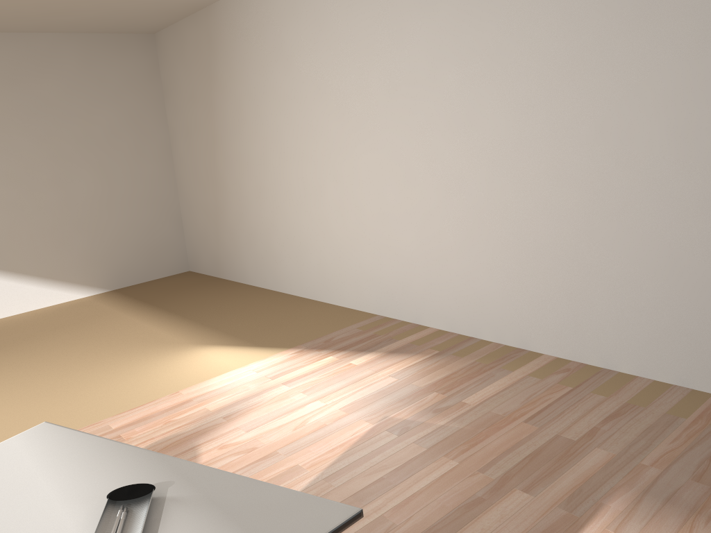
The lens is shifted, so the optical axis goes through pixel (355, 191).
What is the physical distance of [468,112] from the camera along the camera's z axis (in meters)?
3.50

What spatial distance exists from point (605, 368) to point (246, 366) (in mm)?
2034

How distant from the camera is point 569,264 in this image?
3.15m

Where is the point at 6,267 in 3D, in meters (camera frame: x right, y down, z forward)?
(-3.26, 0.72, 5.72)

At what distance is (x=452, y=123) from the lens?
3.61m

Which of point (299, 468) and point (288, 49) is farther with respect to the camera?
point (288, 49)

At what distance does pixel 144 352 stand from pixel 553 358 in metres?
2.68

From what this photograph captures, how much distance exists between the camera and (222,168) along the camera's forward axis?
5.90m

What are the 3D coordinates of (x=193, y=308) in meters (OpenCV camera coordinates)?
(-1.38, 1.00, 5.22)

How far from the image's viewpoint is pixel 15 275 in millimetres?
5762

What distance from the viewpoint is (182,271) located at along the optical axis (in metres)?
6.82

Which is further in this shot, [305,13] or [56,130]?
[56,130]

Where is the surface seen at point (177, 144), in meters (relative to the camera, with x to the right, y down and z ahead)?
(-1.92, -0.51, 6.60)

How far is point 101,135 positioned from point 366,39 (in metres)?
3.49

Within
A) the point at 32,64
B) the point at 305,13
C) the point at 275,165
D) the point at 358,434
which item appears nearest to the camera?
the point at 358,434

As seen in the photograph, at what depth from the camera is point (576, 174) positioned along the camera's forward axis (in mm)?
3042

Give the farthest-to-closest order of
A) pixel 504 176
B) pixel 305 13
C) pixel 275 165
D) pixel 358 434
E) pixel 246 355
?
1. pixel 275 165
2. pixel 305 13
3. pixel 246 355
4. pixel 504 176
5. pixel 358 434

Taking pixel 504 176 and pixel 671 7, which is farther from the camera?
pixel 504 176

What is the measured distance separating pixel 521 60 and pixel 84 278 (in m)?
4.92

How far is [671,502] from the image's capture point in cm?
202

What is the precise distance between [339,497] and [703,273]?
70.7 inches

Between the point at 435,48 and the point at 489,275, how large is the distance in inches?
54.0

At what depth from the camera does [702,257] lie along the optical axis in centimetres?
265
